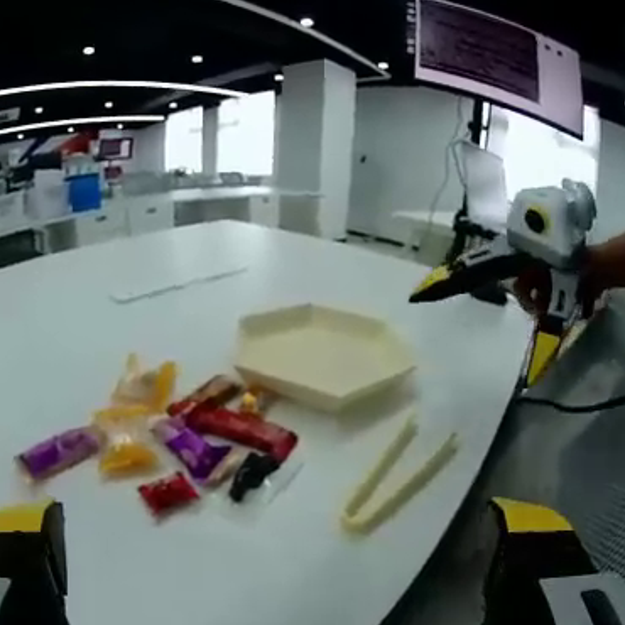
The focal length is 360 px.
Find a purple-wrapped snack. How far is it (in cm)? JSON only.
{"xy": [51, 456], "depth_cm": 24.5}
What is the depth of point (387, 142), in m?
4.225
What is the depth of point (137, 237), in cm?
110.7
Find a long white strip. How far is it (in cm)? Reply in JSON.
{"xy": [119, 119], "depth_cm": 540.4}
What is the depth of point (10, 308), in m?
0.568
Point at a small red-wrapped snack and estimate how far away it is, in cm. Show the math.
Position in the image: (244, 428)
Endpoints: (195, 411), (293, 448)
Apparent size = √((293 − 195)² + (448 − 411)²) = 105 px
Real size ≈ 9.3 cm
Distance from the camera = focal length × real size / apparent size = 360 × 9.3 / 105 = 31.9 cm
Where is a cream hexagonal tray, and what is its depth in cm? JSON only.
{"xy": [326, 357], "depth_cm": 43.0}
